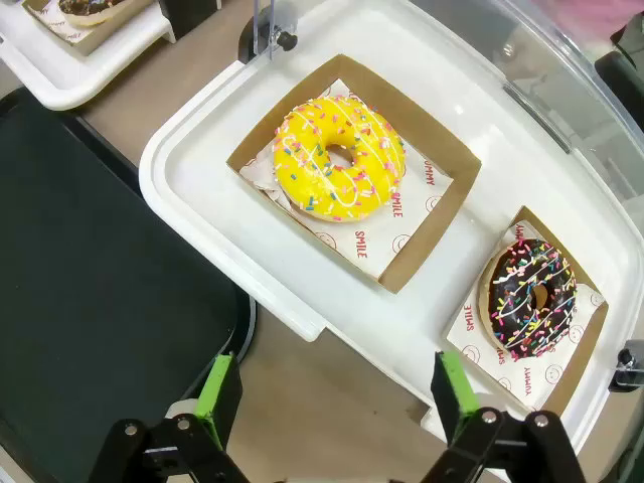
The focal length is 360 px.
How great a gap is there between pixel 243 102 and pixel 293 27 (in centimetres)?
7.4

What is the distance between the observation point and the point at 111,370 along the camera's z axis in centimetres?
22.7

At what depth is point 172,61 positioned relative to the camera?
0.27 m

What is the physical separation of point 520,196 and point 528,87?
0.11 meters

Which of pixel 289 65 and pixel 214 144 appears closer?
pixel 214 144

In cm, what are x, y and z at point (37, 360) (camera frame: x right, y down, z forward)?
(-22.8, 8.9, 21.7)

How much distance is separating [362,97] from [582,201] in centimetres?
25.3

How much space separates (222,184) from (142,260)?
81mm

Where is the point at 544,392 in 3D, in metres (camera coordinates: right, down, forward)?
(0.197, 0.127, 0.261)

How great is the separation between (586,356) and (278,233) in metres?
0.29

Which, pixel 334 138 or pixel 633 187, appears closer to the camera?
pixel 334 138

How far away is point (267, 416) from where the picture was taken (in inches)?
9.41

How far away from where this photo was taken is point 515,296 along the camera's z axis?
0.774ft

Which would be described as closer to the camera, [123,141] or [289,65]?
[123,141]

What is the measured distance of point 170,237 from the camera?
24.8cm

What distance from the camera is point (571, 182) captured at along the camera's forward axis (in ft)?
1.02

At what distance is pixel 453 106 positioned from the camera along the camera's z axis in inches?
11.80

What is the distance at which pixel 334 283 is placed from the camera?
0.836 feet

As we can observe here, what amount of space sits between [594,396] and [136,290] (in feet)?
1.34

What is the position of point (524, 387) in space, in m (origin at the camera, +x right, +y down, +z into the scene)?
(0.174, 0.119, 0.262)

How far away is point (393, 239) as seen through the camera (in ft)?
0.87
